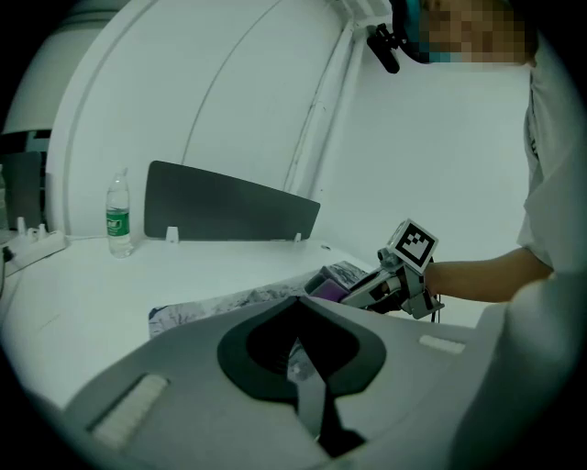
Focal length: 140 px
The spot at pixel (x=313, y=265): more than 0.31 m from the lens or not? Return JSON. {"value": true}
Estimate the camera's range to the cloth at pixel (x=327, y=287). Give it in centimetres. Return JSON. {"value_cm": 24}
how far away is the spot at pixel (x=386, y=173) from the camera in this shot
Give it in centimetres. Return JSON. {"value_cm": 75}
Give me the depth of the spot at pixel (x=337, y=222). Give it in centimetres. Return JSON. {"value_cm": 96}
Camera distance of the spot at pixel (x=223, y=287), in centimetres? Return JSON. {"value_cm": 29}
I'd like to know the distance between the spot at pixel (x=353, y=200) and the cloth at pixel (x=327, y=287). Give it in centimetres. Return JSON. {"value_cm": 79}
